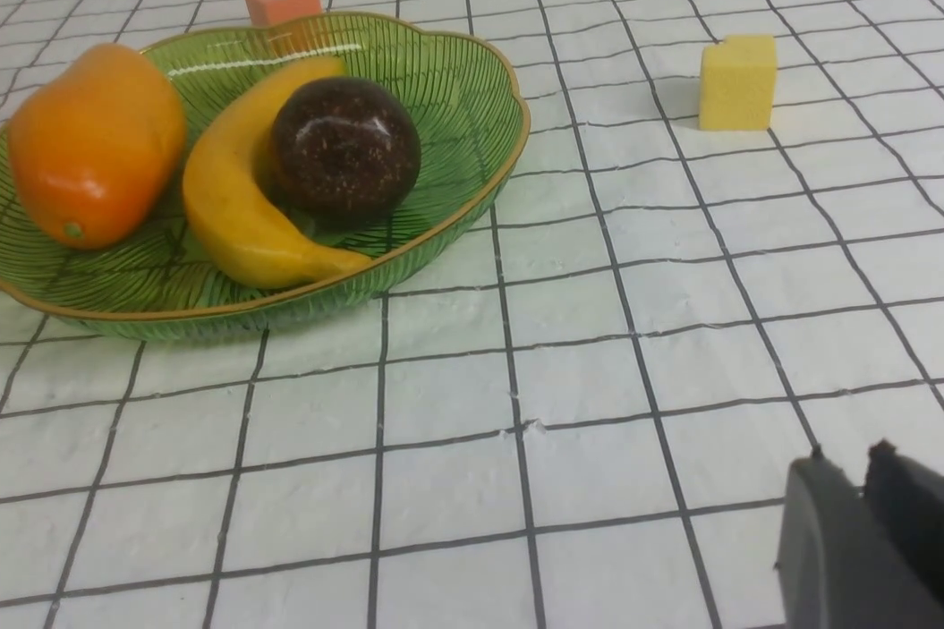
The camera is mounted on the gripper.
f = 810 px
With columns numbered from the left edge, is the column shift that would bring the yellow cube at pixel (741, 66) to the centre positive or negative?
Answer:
negative
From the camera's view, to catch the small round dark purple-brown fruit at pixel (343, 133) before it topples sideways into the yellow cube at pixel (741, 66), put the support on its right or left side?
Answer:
right
